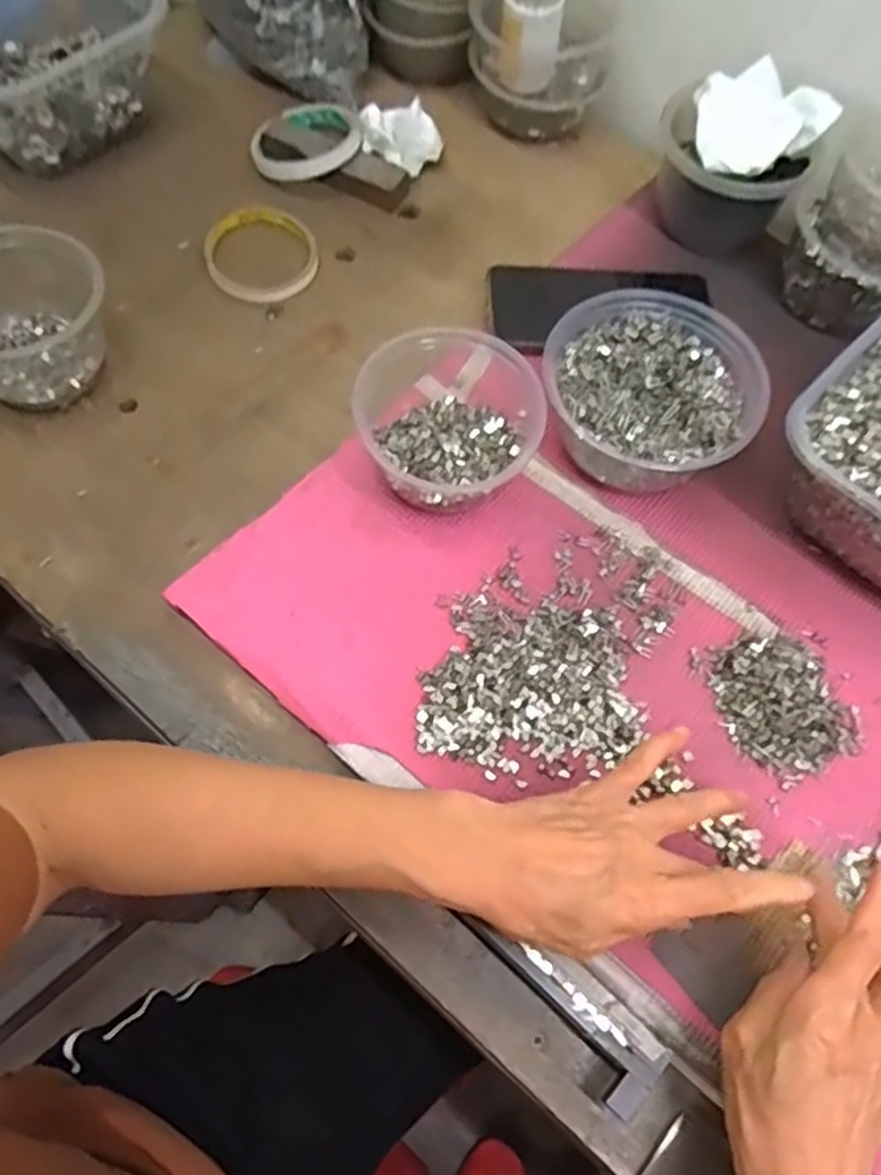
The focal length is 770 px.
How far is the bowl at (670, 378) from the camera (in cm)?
49.5
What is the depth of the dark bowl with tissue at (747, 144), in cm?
55.3
